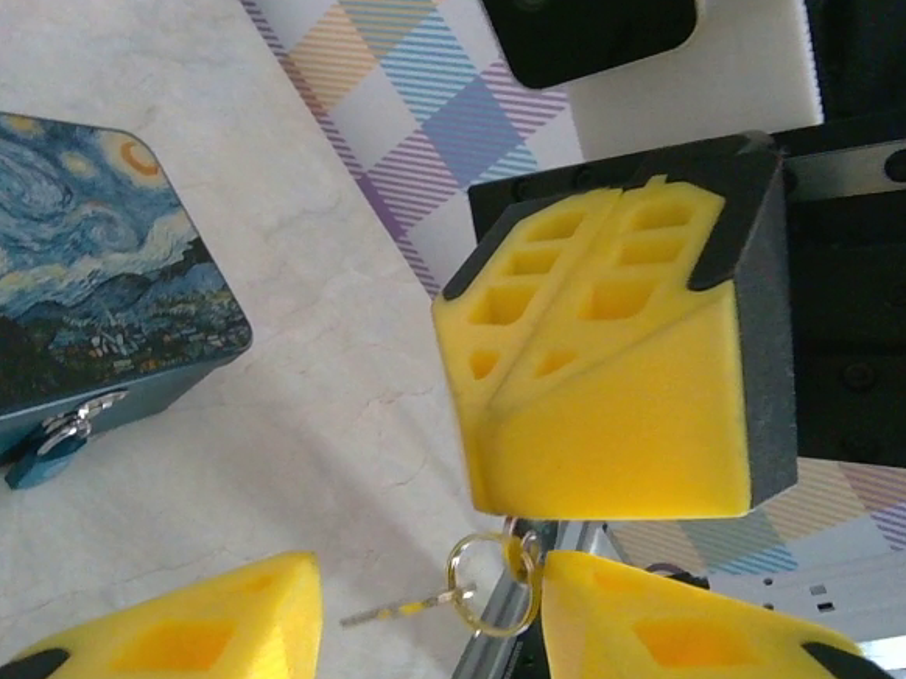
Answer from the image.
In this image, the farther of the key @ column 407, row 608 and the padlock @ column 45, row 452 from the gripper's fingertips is the key.
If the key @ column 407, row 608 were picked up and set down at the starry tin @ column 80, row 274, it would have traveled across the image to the left.
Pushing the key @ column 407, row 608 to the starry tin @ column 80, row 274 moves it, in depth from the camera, closer
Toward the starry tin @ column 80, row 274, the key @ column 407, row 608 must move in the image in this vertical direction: up.
